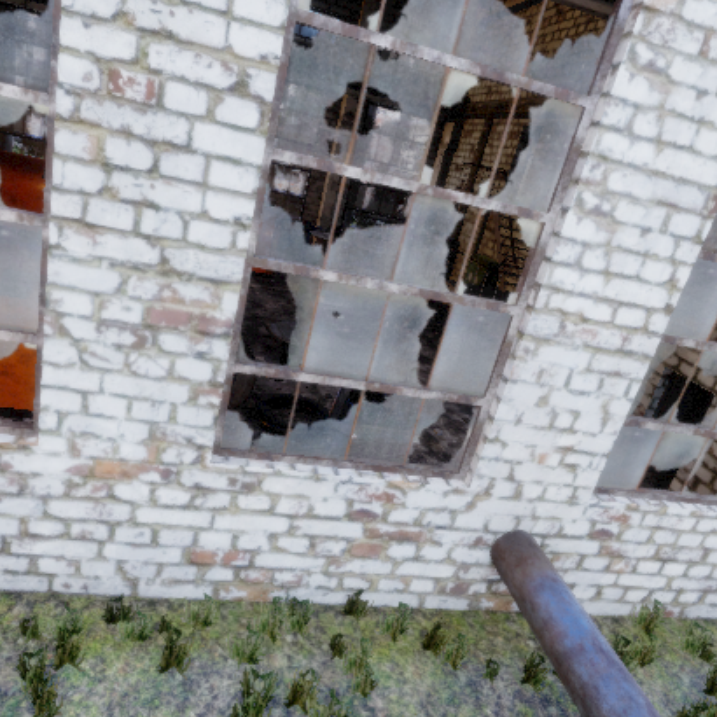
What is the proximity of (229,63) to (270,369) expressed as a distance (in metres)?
2.72

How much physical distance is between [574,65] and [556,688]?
14904 millimetres

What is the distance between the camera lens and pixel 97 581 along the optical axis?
19.5ft

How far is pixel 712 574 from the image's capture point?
7.86 m

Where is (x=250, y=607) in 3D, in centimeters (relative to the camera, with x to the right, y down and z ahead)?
(-123, 282, 637)

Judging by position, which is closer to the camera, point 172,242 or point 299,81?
point 172,242

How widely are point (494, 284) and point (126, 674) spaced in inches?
573

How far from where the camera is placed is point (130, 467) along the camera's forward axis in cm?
549

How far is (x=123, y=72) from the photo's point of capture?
13.8ft

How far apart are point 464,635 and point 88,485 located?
4330 mm

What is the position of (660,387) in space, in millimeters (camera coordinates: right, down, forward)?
(5780, 542, 10916)

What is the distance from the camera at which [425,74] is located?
21.7 m

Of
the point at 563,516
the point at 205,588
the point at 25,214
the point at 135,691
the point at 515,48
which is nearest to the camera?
the point at 25,214

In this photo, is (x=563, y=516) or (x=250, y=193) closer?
(x=250, y=193)

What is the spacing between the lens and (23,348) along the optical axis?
7630 millimetres

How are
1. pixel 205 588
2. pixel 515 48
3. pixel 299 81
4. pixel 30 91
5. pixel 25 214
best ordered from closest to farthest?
pixel 30 91 → pixel 25 214 → pixel 205 588 → pixel 515 48 → pixel 299 81

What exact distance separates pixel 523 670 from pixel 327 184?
18.7 m

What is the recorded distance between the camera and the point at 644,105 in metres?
5.12

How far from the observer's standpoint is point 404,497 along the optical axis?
6.31 metres

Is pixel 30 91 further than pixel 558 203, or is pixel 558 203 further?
pixel 558 203

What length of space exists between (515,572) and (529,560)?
8.2 inches

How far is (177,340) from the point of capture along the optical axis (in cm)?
509

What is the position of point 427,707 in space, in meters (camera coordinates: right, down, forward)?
(0.69, 3.54, 5.76)
